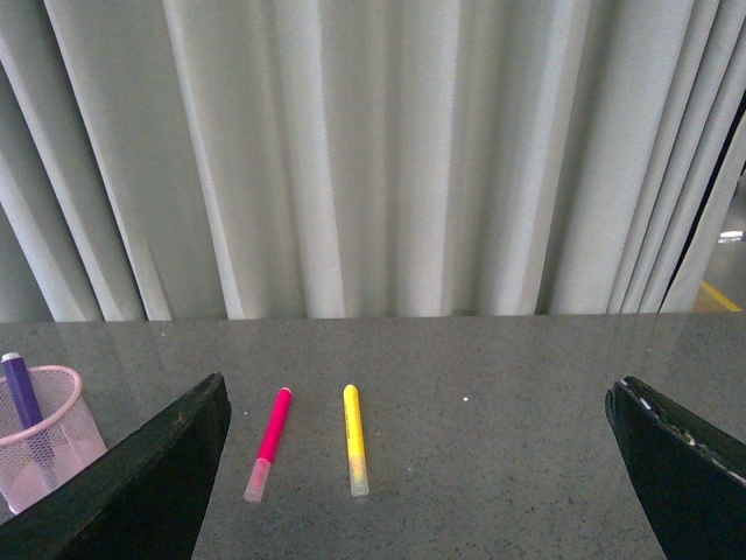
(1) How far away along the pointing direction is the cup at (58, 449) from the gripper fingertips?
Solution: 17.3 cm.
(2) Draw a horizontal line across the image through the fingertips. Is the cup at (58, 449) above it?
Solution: No.
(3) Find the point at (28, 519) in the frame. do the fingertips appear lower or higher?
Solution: Higher.
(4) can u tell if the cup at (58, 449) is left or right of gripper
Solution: Left.
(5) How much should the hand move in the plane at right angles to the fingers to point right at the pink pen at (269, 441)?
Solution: 10.9 cm to the left, 28.6 cm down.
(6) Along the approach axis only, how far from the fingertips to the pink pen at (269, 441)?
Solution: 23.7 cm.
